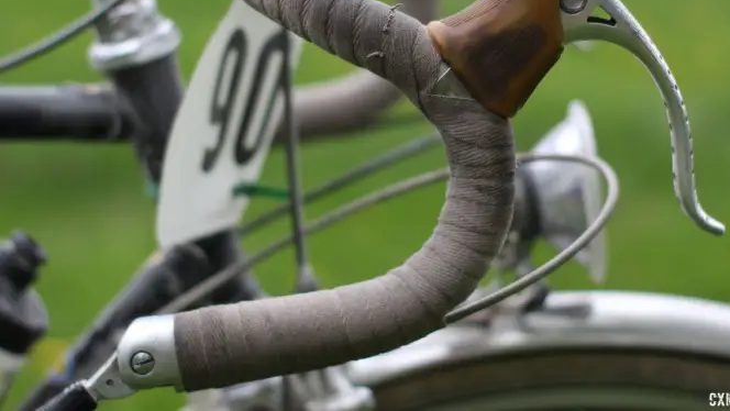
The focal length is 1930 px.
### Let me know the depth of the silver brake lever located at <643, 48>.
about 700 millimetres

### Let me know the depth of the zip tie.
about 915 millimetres

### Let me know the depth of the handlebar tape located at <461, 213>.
about 708 millimetres

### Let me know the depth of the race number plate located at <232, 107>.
about 881 millimetres

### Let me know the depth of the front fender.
about 972 millimetres

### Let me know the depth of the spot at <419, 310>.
about 705 millimetres

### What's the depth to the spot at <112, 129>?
about 909 millimetres

